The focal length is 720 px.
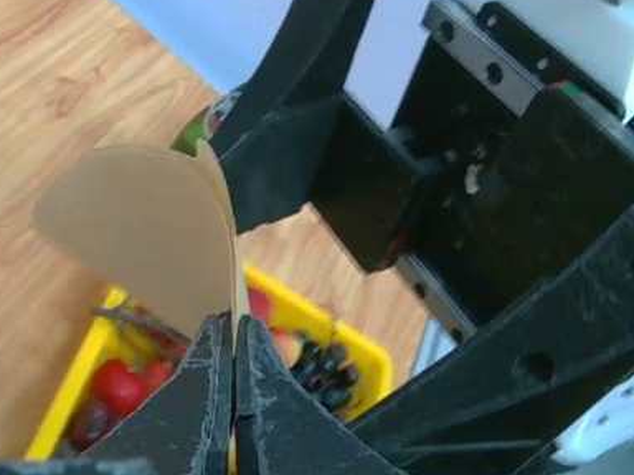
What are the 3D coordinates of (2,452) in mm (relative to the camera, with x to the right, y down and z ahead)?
(-205, 141, 444)

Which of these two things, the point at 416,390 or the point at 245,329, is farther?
the point at 416,390

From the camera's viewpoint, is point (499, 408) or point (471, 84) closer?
point (499, 408)

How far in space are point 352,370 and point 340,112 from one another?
409 millimetres

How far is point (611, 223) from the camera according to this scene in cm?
17.4

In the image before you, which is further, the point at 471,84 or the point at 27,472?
the point at 471,84

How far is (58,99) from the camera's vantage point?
63.1cm

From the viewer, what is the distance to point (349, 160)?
0.240 m

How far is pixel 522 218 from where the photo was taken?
194 millimetres

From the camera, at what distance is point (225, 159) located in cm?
21.6

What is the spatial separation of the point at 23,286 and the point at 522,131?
431 mm

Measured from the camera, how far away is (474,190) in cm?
21.6

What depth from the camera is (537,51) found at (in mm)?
192

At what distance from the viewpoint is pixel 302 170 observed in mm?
247

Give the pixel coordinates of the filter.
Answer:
(146, 228)

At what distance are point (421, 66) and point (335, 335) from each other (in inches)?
16.23

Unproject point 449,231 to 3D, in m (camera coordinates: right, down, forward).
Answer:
(0.041, -0.002, 0.233)

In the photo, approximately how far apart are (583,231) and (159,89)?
60.6 centimetres
